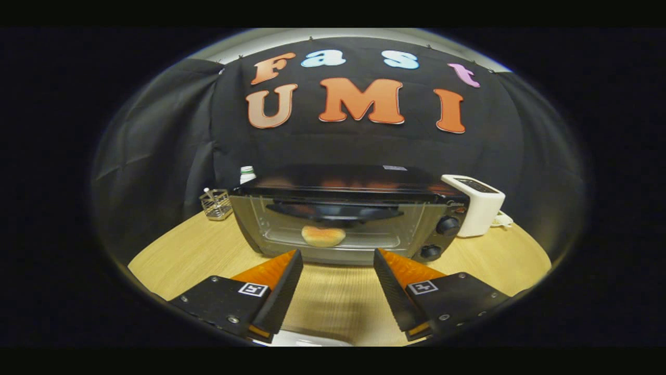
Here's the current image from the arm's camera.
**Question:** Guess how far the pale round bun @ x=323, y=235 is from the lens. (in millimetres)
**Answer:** 265 mm

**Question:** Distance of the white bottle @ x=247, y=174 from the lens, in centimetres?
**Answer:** 45 cm

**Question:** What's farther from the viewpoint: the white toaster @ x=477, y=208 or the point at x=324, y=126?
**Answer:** the point at x=324, y=126

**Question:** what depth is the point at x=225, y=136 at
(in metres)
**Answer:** 0.76 m

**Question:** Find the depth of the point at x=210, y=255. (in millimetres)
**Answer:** 327 mm

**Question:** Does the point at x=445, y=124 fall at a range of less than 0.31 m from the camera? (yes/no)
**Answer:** no

